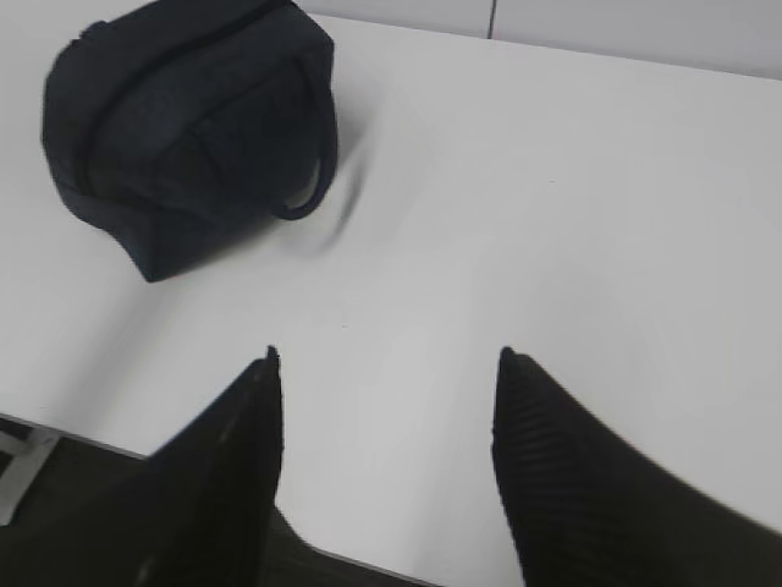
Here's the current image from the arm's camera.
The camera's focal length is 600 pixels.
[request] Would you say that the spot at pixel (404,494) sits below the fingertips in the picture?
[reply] Yes.
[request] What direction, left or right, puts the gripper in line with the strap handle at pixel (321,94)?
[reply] left
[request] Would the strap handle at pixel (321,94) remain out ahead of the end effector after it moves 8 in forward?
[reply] Yes.
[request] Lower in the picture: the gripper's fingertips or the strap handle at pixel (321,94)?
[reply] The gripper's fingertips.
